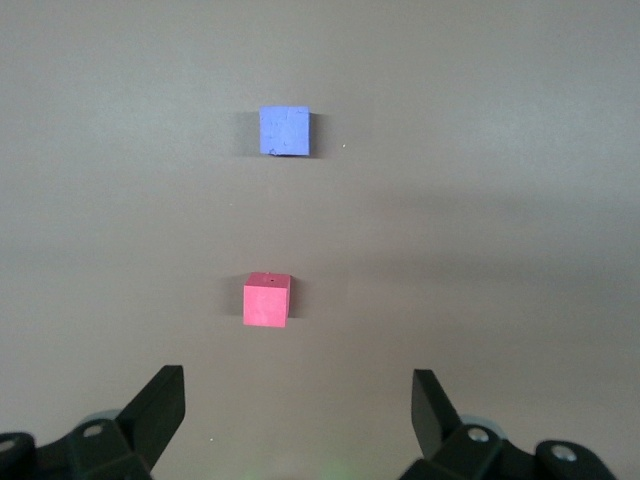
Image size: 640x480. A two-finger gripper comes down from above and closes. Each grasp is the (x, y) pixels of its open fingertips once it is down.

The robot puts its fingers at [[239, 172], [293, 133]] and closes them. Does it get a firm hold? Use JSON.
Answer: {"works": false, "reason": "finger_hits_object"}

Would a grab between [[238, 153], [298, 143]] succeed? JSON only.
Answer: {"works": false, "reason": "finger_hits_object"}

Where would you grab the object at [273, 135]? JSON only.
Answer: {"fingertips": [[256, 131], [317, 132]]}

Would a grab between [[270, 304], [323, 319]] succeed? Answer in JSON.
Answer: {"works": false, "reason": "finger_hits_object"}

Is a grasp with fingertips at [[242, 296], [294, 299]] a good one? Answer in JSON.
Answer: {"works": true}

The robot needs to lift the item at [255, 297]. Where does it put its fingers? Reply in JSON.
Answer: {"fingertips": [[241, 296], [295, 300]]}

